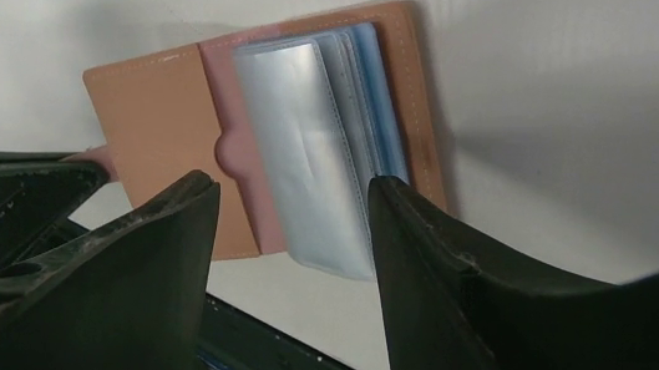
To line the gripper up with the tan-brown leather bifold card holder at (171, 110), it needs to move 2 inches to the left.
